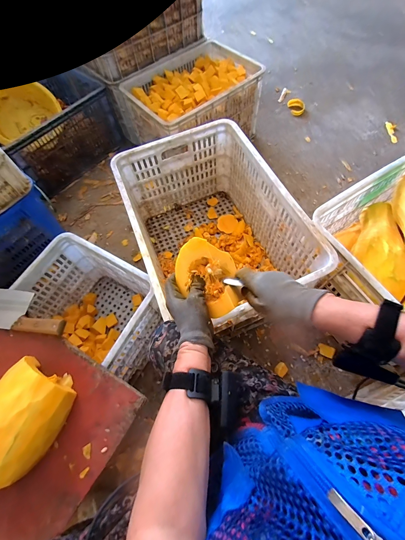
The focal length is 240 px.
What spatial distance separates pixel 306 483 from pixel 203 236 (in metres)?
0.80

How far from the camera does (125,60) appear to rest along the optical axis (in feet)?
2.97

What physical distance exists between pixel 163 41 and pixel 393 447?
4.331ft

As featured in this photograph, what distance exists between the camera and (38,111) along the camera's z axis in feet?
3.26

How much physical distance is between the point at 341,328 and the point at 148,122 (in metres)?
0.99

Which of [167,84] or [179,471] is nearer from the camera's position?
[179,471]

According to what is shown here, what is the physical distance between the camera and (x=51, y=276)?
68.4cm

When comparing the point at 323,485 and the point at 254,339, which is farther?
the point at 254,339

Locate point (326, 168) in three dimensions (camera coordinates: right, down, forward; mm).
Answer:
(545, -449, 1061)

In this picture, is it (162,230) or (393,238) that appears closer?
(393,238)

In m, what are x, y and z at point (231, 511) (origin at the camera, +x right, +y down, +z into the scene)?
(0.026, 0.216, 0.216)

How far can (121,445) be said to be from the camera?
26.47 inches

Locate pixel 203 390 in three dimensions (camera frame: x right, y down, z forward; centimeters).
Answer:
(0.1, 15.3, 30.6)

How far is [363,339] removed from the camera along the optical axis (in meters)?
0.29

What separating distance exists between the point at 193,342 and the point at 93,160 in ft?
3.61

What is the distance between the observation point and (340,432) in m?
0.22

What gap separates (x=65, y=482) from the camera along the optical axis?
422mm

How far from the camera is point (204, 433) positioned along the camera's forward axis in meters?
0.29

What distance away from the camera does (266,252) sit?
87.1 cm

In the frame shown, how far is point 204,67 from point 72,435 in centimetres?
137.3

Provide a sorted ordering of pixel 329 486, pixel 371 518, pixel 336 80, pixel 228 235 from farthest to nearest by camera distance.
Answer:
pixel 336 80 > pixel 228 235 > pixel 329 486 > pixel 371 518

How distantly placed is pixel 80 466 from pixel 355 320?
518 mm

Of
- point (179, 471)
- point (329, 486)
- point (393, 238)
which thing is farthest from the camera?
point (393, 238)
